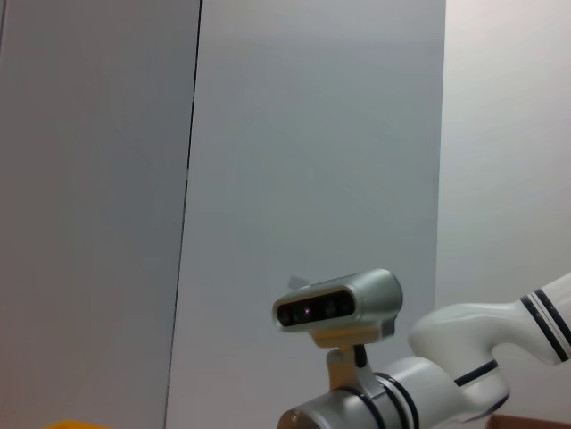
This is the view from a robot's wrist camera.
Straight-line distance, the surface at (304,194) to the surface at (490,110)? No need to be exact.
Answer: roughly 113 centimeters
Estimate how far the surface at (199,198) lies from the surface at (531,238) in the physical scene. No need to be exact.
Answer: roughly 124 centimeters
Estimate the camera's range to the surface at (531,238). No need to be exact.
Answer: roughly 173 centimeters
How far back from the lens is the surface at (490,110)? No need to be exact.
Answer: roughly 176 centimeters
